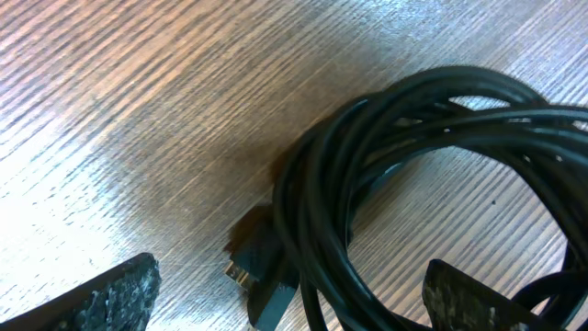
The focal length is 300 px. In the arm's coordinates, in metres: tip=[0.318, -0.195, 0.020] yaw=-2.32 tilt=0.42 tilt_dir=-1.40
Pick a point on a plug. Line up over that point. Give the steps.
Plug: at (260, 269)
Spot straight below the gripper: (278, 248)
Offset right in the image: about -0.005 m
Offset up in the image: about -0.012 m
Image right, in the arm's axes = (cos(yaw), sin(yaw)) = (cos(-2.32), sin(-2.32)) = (-0.681, -0.732)
Image up, in the arm's axes = (-sin(yaw), cos(yaw)) = (0.732, -0.681)
Move = offset right * image right + offset up * image up = -0.005 * (-0.681, -0.732) + (-0.012) * (0.732, -0.681) = (-0.005, 0.012) m
Target = tip + move = (0.318, -0.195) + (-0.005, 0.012) = (0.313, -0.183) m
Length of the move = sqrt((-0.005)^2 + 0.012^2) = 0.013 m
Lined up before moving (within 0.02 m)? 0.013 < 0.02, so yes
